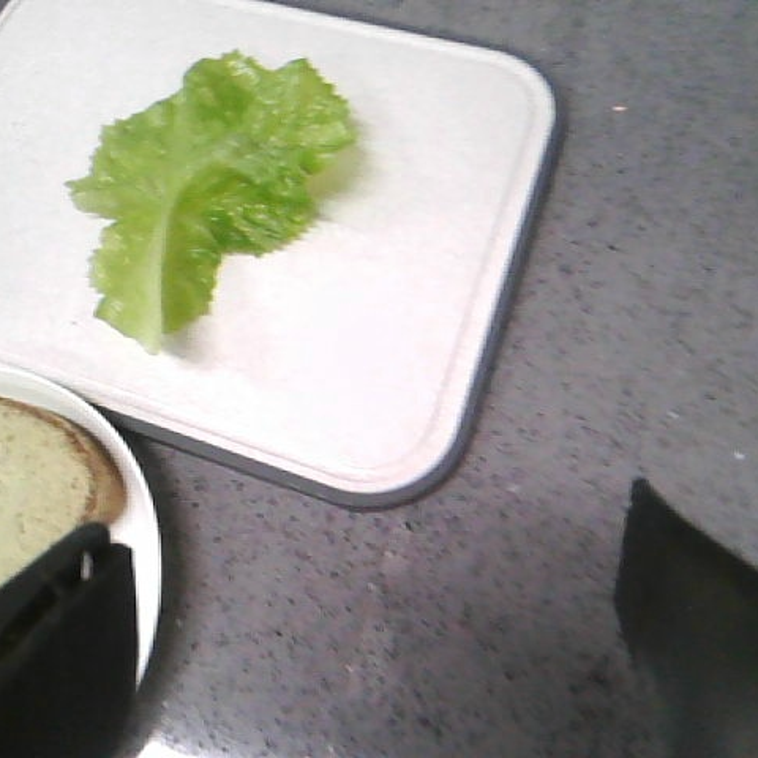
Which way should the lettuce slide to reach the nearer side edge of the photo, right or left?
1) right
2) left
2

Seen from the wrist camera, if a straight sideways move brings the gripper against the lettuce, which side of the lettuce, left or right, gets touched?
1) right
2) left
1

